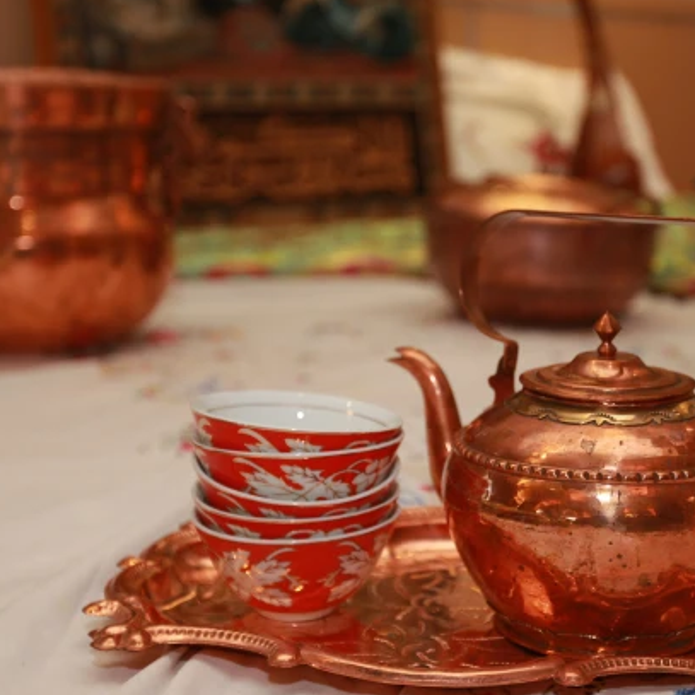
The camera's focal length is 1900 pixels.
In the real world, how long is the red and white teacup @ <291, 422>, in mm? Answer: 105 mm
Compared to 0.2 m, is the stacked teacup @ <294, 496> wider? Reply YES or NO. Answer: NO
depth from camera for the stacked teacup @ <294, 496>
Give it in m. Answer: 0.896 m
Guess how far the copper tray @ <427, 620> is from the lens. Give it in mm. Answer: 905 mm
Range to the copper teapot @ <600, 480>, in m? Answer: 0.844 m
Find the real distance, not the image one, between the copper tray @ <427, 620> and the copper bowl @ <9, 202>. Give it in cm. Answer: 79.5 cm
